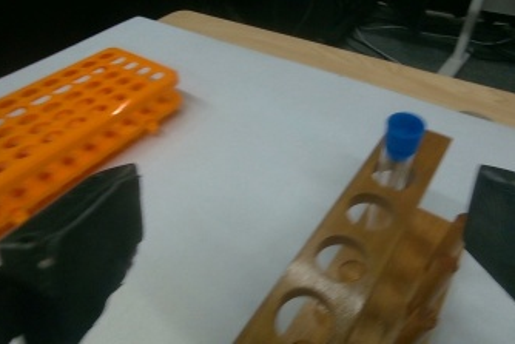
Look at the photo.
**How wide should I open the fingers to get around the blue cap? Reply in plain English.**
The blue cap is roughly 14 mm across.

**Measure the blue cap for me, longest side. Reply in plain English.**
At its longest, the blue cap measures roughly 21 mm.

**How far is the blue cap from where the picture was taken? Reply in plain English.**
From where the picture was taken, the blue cap is about 147 mm away.

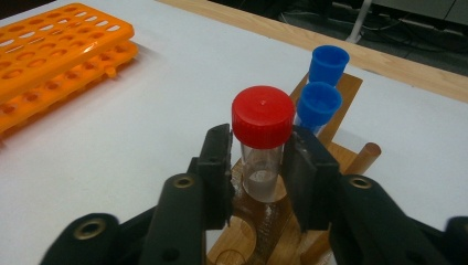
**How wide should I open the fingers to get around the red cap @ column 262, row 104? Reply in plain English.**
The red cap @ column 262, row 104 is roughly 17 mm across.

**How far is the blue cap @ column 319, row 104 from where the picture was taken? Reply in plain English.**
From where the picture was taken, the blue cap @ column 319, row 104 is about 97 mm away.

